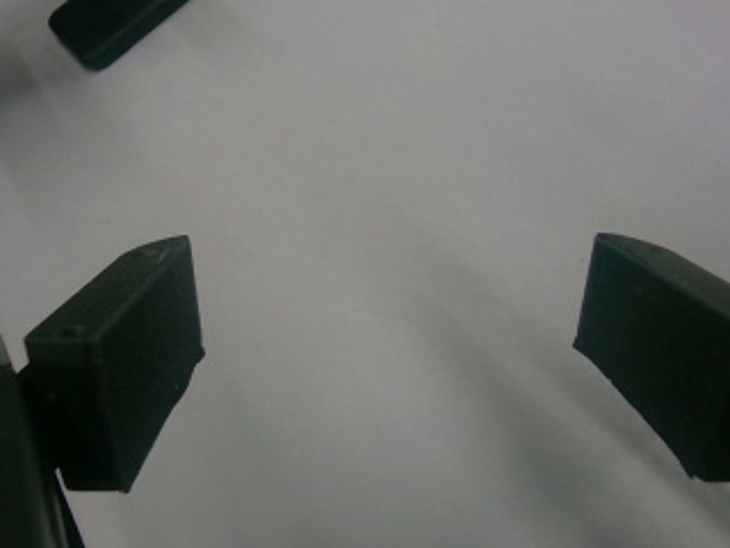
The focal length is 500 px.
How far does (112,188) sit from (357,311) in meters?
0.151

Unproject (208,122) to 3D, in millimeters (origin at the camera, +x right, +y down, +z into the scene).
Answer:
(-79, -76, 247)

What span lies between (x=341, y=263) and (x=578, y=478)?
0.344 ft

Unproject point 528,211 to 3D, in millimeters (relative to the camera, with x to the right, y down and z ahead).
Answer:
(58, -22, 178)

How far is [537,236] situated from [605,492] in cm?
8.2

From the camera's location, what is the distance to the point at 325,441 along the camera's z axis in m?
0.162

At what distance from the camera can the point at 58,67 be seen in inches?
12.30

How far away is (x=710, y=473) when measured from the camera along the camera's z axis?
75 mm

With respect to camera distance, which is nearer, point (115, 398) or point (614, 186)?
point (115, 398)

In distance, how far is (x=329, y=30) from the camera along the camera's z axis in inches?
9.96

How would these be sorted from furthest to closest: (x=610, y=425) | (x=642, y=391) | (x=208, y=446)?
1. (x=208, y=446)
2. (x=610, y=425)
3. (x=642, y=391)

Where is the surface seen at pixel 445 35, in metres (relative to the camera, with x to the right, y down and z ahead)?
(0.037, -0.110, 0.229)

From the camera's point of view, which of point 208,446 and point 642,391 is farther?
point 208,446

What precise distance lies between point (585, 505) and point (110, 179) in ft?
0.812

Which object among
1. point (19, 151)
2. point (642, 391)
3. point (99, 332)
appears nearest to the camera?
point (99, 332)

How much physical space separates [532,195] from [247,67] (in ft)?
0.544

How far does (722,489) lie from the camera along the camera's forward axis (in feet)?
0.421

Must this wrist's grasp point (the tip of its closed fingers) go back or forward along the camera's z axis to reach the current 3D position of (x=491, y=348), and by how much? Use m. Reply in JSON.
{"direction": "forward", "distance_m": 0.048}

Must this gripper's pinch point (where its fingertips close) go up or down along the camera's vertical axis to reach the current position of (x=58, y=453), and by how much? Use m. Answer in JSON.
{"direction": "down", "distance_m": 0.019}

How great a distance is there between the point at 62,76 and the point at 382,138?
0.751 feet

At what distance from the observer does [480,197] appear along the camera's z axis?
0.186 m

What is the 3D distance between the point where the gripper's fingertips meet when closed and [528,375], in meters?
0.065

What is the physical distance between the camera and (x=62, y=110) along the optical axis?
28.9 cm

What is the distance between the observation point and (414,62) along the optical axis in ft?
0.742

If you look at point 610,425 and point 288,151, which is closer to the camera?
point 610,425

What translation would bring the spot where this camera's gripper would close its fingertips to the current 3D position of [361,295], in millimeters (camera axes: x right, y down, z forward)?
(-8, 1, 69)

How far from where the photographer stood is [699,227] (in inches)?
6.27
